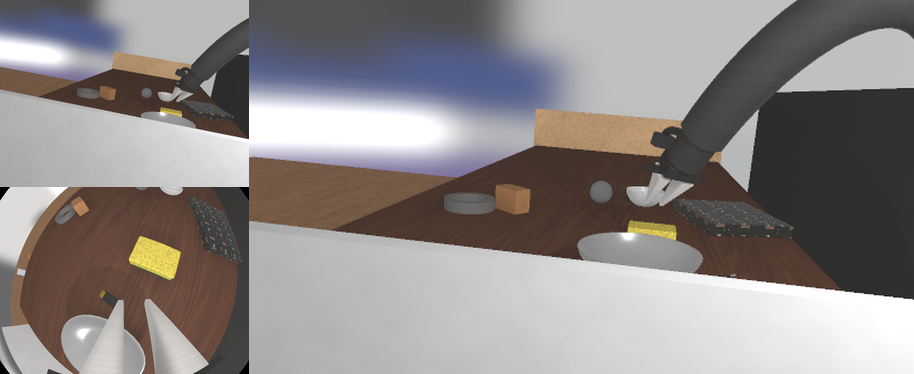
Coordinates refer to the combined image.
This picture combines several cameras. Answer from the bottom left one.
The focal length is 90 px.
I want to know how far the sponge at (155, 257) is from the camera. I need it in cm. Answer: 16.0 centimetres
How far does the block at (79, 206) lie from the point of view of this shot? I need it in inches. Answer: 8.6 inches
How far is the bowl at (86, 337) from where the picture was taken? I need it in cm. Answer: 18.1 centimetres
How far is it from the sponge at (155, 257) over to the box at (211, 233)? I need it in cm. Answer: 20.3 centimetres
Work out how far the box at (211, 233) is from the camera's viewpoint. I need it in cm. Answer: 14.7 centimetres
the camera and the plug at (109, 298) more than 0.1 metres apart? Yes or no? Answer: yes
